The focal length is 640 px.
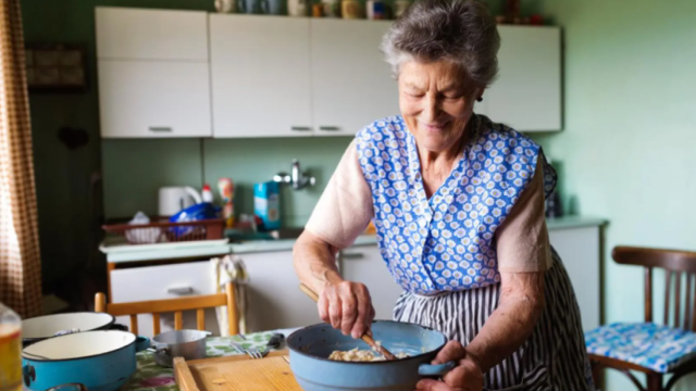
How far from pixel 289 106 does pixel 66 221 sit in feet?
4.01

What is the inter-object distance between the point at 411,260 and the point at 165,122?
198 centimetres

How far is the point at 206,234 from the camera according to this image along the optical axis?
287 cm

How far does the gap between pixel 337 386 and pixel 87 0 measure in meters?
2.81

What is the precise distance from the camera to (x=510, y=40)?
11.6 ft

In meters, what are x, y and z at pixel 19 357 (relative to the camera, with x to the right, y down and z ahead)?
(-0.40, 0.20, 0.79)

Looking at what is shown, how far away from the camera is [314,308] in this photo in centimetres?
296

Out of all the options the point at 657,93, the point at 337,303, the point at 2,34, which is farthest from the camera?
the point at 657,93

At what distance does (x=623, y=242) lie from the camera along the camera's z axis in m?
3.24

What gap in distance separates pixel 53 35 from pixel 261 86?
103 cm

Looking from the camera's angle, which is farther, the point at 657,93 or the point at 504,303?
the point at 657,93

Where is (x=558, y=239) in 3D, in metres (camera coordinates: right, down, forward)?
(1.07, 0.22, 3.27)

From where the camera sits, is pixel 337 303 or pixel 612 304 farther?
pixel 612 304

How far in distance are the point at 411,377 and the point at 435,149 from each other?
19.1 inches

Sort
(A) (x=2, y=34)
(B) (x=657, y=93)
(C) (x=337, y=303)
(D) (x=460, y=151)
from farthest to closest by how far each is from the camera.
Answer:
(B) (x=657, y=93), (A) (x=2, y=34), (D) (x=460, y=151), (C) (x=337, y=303)

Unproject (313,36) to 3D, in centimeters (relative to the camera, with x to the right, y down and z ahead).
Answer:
(-17, -79, 318)

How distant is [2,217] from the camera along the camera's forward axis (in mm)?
2471

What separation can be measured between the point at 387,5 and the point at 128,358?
269cm

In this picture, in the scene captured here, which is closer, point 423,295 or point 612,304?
point 423,295

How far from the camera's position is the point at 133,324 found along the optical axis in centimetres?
181

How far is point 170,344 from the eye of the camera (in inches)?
53.8

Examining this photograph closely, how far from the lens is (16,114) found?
2.54 metres

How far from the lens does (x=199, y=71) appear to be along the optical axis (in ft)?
9.85
